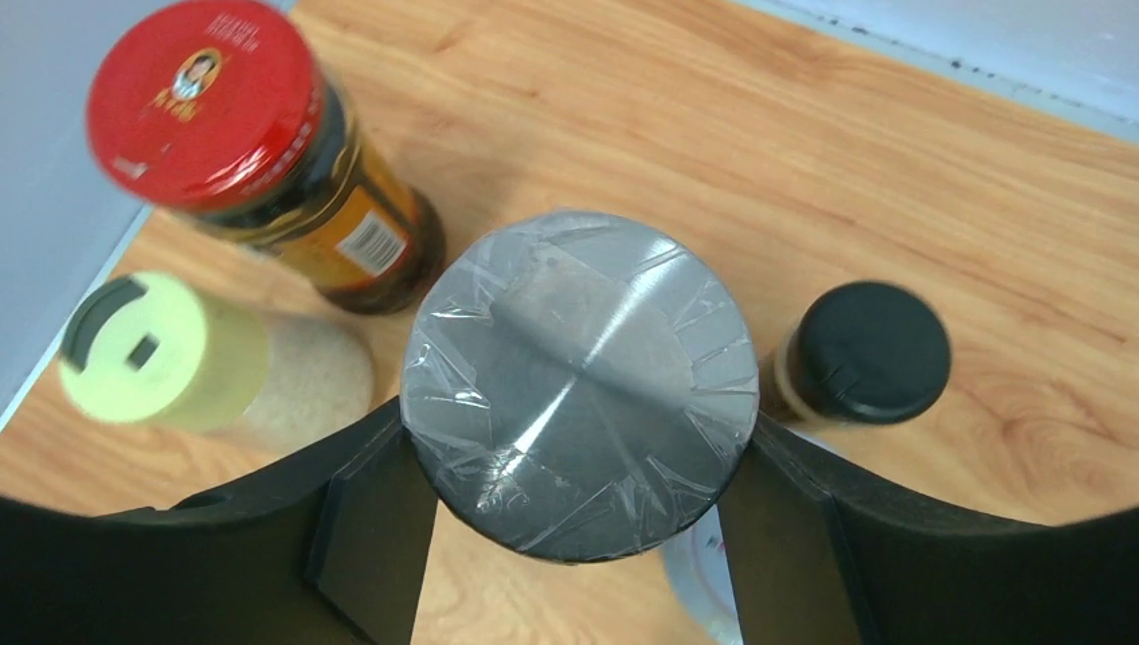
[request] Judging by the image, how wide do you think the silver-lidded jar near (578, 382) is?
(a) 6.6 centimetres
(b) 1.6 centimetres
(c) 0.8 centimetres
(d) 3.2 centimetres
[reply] (a) 6.6 centimetres
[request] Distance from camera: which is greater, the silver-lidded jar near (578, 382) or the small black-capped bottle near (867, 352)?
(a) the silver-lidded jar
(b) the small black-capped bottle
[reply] (b) the small black-capped bottle
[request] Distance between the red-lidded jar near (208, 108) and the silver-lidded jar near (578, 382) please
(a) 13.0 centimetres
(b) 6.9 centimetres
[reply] (a) 13.0 centimetres
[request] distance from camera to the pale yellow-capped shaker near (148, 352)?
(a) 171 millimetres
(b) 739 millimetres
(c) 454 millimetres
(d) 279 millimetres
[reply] (a) 171 millimetres
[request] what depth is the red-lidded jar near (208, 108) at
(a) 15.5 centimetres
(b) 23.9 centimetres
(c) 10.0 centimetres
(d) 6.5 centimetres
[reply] (a) 15.5 centimetres
